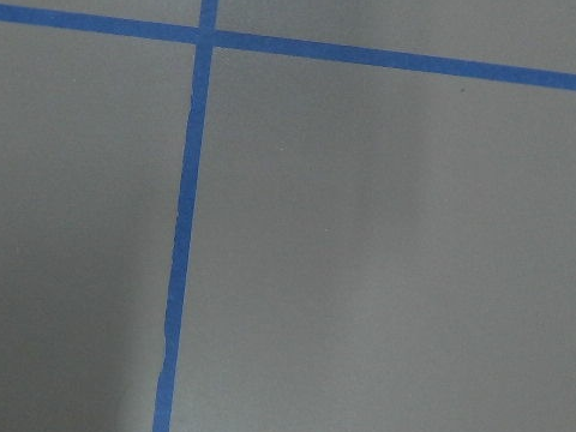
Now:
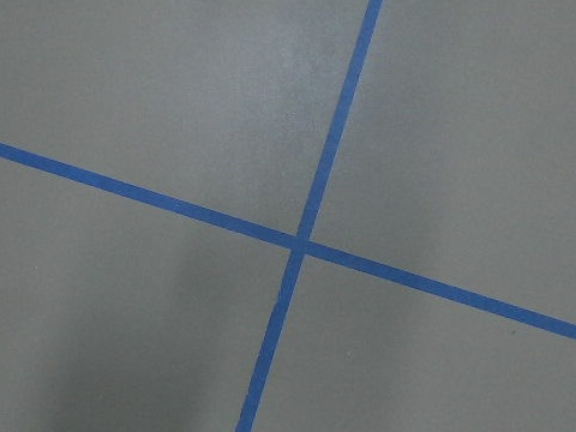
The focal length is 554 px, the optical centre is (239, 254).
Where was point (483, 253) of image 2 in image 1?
[416, 6]
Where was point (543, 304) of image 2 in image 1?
[490, 52]
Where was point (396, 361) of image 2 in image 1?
[335, 148]
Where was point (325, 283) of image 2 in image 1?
[242, 76]
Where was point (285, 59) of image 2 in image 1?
out of view
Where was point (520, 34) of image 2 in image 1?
out of view
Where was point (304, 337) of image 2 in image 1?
[229, 142]
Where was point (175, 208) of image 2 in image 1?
[51, 21]
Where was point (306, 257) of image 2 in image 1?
[215, 49]
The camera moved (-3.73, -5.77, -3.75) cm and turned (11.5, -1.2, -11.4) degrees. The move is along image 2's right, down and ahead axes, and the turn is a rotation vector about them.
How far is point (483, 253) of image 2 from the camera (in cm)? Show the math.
Same point in image 1: (416, 6)
Lens distortion: small
Without the rotation = (416, 6) rotated by (-11.5, 1.2, 11.4) degrees = (451, 166)
Disparity in y = 166 - 253 = -87 px
Pixels from centre = 166 - 254 = -88 px
Depth = (focal length * move down - pixels from centre * move ahead) / disparity = (554 * (-5.77) - (-88) * (-3.75)) / (-87) = (-3196.58 - 330) / (-87) = -3526.58 / (-87) = 40.5 cm
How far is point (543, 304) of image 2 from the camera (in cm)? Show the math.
Same point in image 1: (490, 52)
Lens distortion: small
Without the rotation = (490, 52) rotated by (-11.5, 1.2, 11.4) degrees = (516, 221)
Disparity in y = 221 - 304 = -83 px
Pixels from centre = 221 - 254 = -33 px
Depth = (focal length * move down - pixels from centre * move ahead) / disparity = (554 * (-5.77) - (-33) * (-3.75)) / (-83) = (-3196.58 - 123.75) / (-83) = -3320.33 / (-83) = 40.0 cm
